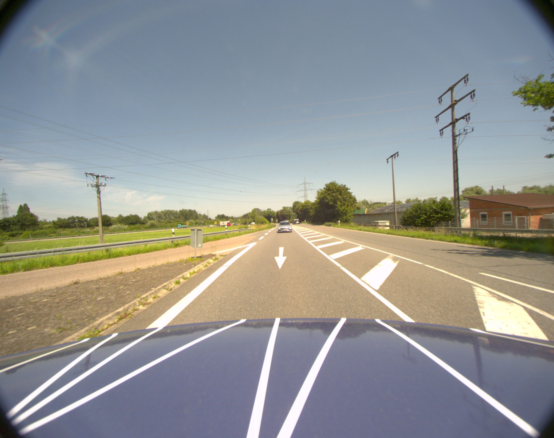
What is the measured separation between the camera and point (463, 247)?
30.6 ft

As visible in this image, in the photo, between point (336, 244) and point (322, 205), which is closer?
point (336, 244)

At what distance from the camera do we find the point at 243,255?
9.73m

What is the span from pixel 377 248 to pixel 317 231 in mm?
14166

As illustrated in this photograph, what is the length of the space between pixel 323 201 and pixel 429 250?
1272 inches

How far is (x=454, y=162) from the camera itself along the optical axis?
21327 millimetres

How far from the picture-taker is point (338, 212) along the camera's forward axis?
36154 millimetres

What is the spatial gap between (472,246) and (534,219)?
26.0 metres

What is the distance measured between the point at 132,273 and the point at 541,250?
15103mm

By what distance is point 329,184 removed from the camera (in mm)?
40502

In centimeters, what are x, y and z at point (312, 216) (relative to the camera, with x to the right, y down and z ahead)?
(1062, -134, 6000)

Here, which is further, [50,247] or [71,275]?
[50,247]

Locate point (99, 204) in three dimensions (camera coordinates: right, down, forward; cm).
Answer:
(-3410, -323, 3717)

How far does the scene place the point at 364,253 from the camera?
8862 millimetres

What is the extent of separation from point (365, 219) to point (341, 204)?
23.9 m

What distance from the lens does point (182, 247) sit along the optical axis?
580 inches

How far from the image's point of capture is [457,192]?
21314mm

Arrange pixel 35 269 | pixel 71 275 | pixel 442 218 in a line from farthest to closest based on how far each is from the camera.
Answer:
pixel 442 218 → pixel 35 269 → pixel 71 275

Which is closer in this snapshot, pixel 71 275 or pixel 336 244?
pixel 71 275

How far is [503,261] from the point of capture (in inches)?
257

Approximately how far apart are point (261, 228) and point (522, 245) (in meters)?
30.4

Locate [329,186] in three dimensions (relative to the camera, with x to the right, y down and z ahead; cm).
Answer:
(1041, -692, 3913)

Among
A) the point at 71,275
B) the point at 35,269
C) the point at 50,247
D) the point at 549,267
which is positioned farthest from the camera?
the point at 50,247
